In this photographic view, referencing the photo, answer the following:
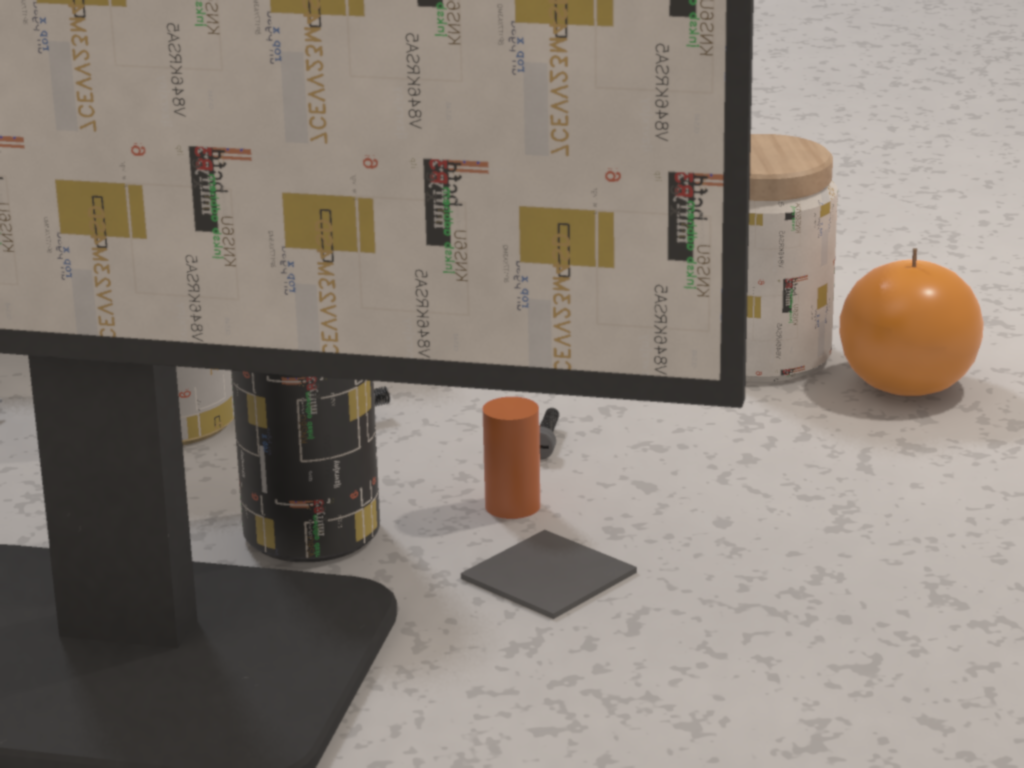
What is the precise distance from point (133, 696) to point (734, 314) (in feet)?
0.996

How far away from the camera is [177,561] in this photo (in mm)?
1023

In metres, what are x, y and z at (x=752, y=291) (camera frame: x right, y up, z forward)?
(0.129, 0.050, 1.276)

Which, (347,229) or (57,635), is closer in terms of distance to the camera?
(347,229)

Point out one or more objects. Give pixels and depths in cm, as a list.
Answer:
- can [306,464]: 109.7 cm
- bolt [548,432]: 121.6 cm

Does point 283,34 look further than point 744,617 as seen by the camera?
No

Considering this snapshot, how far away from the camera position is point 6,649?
3.391ft

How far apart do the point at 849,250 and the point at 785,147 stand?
0.206 meters

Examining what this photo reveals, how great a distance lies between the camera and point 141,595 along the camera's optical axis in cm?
102.5

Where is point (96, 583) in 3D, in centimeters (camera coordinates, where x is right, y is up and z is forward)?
(-17.9, -8.6, 102.7)

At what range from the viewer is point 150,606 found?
3.365ft

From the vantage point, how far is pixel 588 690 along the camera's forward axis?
3.320ft

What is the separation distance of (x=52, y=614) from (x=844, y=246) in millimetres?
626

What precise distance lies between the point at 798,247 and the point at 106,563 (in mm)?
435

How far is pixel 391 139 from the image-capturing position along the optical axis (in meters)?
0.903

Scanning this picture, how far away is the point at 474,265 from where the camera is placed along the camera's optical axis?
916mm

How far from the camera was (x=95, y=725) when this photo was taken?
3.200 ft

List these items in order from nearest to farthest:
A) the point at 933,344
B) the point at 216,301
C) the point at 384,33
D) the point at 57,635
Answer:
the point at 384,33 < the point at 216,301 < the point at 57,635 < the point at 933,344
